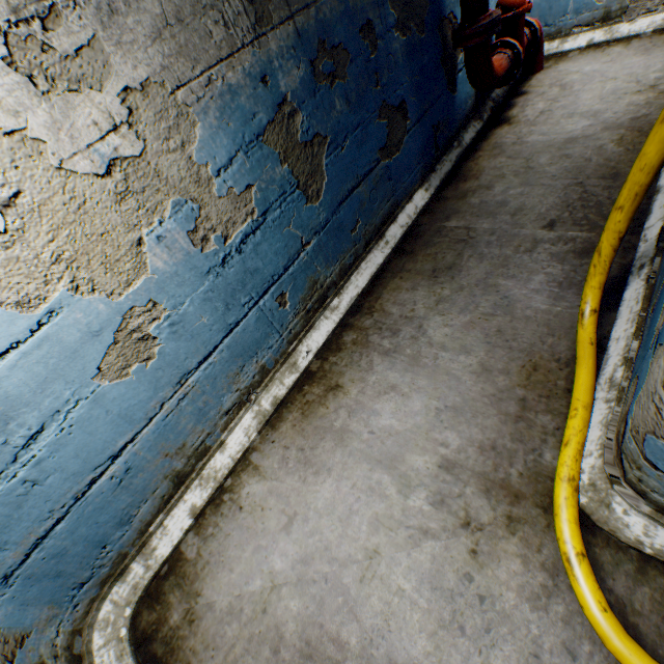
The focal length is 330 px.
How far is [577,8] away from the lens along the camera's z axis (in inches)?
145

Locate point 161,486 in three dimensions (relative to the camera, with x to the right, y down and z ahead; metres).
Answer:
(-0.91, 0.82, 1.77)

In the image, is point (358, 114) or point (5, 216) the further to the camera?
point (358, 114)

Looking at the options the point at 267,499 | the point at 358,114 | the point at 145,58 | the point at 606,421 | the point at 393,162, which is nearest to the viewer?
the point at 145,58

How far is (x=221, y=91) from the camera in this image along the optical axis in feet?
4.95

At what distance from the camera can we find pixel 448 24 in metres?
2.74

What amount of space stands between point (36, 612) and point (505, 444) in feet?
7.21

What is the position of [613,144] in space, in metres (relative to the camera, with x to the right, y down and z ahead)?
(2.21, -1.47, 2.61)

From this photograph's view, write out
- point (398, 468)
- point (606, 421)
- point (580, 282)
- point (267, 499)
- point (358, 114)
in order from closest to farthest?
point (606, 421) < point (398, 468) < point (267, 499) < point (580, 282) < point (358, 114)

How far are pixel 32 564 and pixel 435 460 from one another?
1.82 metres

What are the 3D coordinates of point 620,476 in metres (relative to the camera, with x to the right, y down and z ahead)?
(1.03, 0.52, 1.18)

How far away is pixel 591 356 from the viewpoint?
62.1 inches

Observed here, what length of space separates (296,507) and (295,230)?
1569 mm

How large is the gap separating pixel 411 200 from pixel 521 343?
1.67m

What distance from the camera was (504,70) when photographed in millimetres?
3090

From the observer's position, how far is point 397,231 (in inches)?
111

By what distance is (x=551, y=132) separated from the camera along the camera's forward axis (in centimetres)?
303

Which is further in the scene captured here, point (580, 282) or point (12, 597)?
point (580, 282)

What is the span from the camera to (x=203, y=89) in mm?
1450

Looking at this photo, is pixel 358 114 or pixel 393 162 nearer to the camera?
pixel 358 114

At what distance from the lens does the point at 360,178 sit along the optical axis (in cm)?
238

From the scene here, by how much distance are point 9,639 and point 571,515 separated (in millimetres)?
2244

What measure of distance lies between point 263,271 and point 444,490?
4.84 feet
